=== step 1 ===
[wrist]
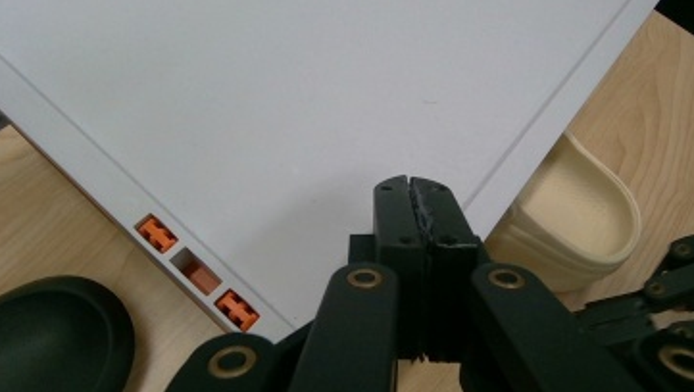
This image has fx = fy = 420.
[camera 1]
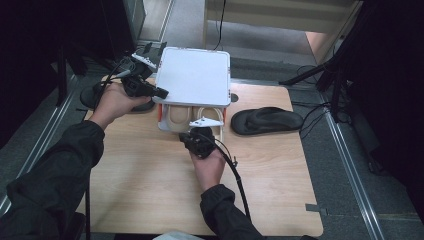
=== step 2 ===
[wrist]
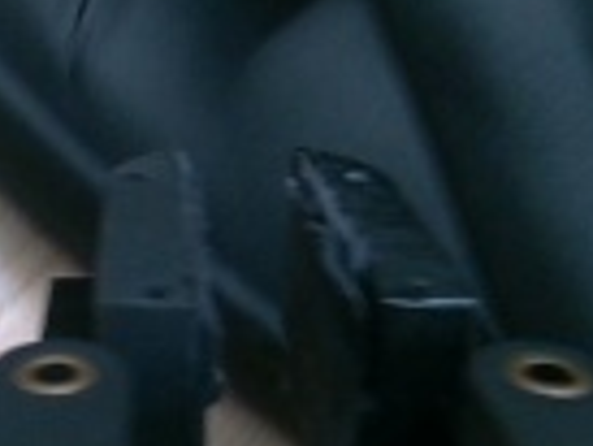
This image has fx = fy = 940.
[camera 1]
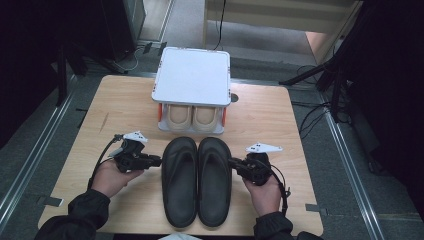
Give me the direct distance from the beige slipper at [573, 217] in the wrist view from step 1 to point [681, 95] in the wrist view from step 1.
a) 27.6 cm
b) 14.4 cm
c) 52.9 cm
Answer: a
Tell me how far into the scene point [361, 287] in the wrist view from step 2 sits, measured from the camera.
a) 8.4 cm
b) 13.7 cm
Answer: a
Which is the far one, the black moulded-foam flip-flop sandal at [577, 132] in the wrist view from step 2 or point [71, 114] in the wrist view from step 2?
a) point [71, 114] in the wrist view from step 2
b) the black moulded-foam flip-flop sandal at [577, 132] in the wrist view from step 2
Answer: a
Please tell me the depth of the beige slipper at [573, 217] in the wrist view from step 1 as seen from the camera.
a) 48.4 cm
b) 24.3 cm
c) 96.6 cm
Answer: b
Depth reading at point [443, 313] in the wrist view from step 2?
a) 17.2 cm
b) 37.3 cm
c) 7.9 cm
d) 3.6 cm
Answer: c
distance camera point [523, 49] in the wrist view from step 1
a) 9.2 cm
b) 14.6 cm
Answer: b
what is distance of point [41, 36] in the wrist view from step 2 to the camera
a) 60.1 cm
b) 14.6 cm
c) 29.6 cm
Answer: b
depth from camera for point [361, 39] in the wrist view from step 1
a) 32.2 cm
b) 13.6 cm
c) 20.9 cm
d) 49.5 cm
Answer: b
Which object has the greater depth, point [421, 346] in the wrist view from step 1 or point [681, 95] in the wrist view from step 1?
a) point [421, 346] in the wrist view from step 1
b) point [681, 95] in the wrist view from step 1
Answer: b
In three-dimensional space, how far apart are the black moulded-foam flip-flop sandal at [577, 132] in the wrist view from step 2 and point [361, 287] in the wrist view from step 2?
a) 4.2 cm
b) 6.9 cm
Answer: a
